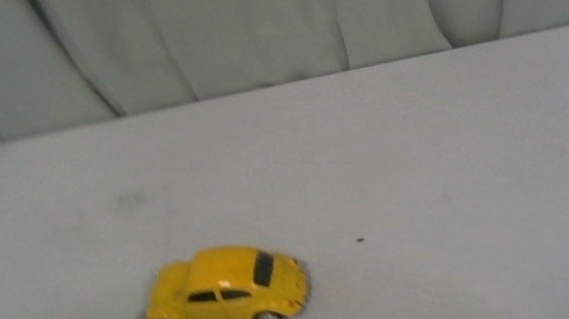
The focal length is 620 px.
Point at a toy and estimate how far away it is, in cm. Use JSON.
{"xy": [227, 287], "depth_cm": 35.9}
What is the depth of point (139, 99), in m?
0.575
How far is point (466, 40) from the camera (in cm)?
50.8
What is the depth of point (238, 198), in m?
0.481
